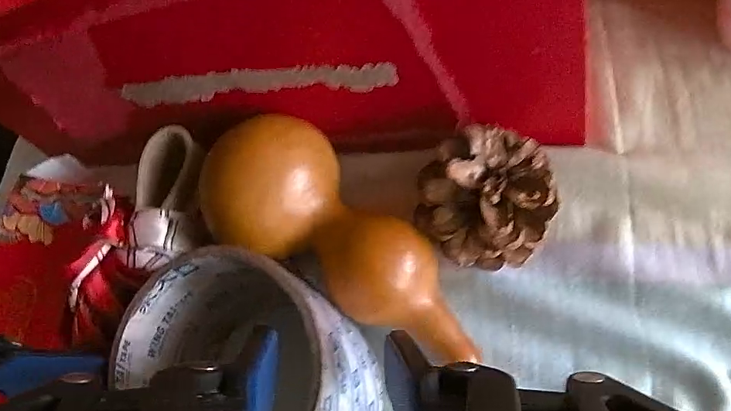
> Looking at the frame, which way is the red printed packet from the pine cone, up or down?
Down
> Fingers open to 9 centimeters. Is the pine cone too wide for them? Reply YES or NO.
NO
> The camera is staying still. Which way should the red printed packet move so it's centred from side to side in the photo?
Right
